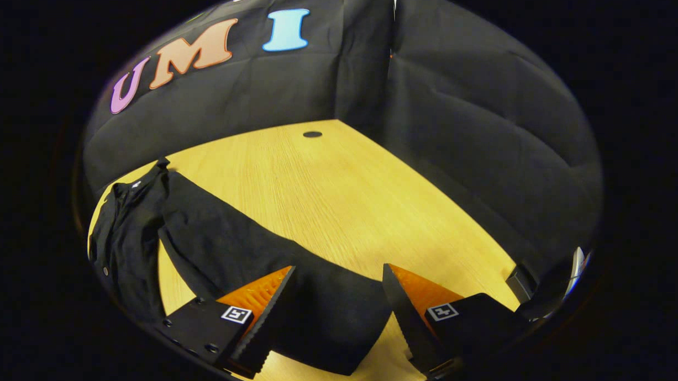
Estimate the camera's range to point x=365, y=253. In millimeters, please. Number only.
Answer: 187
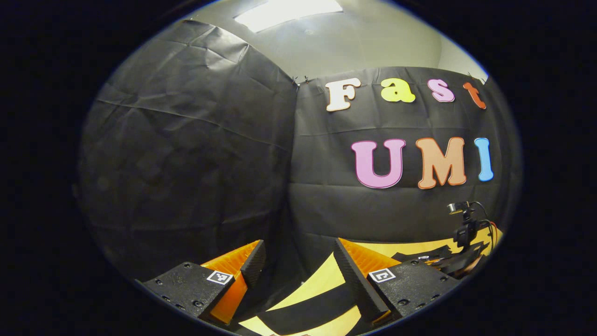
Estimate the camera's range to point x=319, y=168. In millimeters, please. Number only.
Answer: 898
